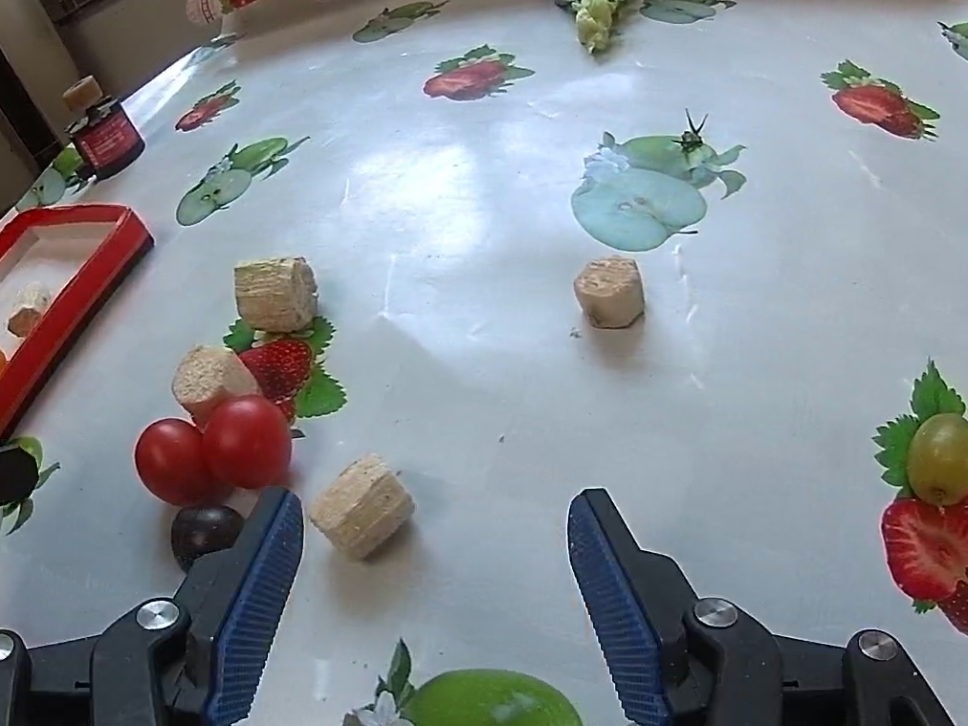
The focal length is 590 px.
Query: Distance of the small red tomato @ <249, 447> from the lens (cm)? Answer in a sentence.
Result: The estimated depth of the small red tomato @ <249, 447> from the camera is 19.0 centimeters.
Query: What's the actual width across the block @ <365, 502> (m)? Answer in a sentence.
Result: The breadth of the block @ <365, 502> is about 0.027 meters.
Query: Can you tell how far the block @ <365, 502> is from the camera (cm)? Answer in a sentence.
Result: From the viewpoint of this photo, the block @ <365, 502> is 16.6 centimeters away.
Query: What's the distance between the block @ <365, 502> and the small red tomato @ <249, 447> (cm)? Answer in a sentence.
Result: The estimated distance from the small red tomato @ <249, 447> to the block @ <365, 502> is 5.0 centimeters.
